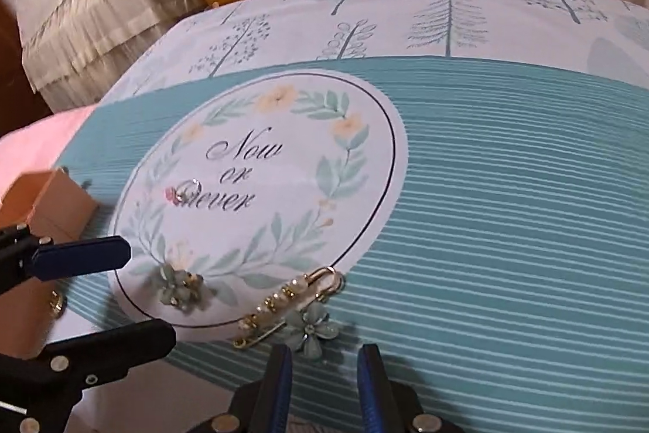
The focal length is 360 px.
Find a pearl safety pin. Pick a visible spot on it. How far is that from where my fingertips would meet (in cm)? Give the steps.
Where the fingertips would meet: pixel (326, 360), depth ≈ 12.9 cm
Pearl safety pin: pixel (275, 306), depth ≈ 15.1 cm
Ahead = object depth - fingertip depth = 15.1 - 12.9 = 2.2 cm
Right of the fingertips ≈ -2.2 cm
Down from the fingertips ≈ -1.8 cm
Straight-line distance = √(ahead² + right² + down²) = √(2.2² + (-2.2)² + (-1.8)²) = 3.6 cm
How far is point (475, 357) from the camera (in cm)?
11.8
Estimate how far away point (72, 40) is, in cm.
110.5
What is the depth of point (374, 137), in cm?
18.3
